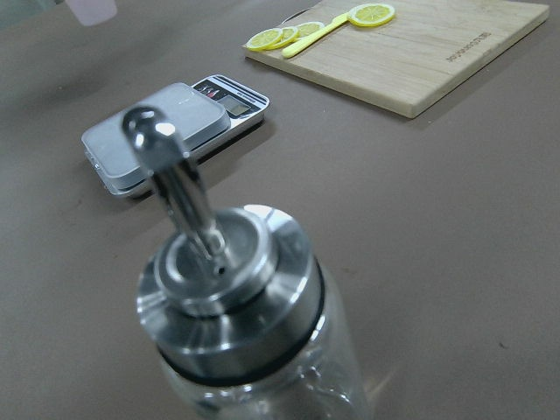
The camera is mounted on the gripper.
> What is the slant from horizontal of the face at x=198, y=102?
~1°
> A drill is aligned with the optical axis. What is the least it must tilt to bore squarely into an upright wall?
~43°
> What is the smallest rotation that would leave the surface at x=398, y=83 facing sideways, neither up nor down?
~89°
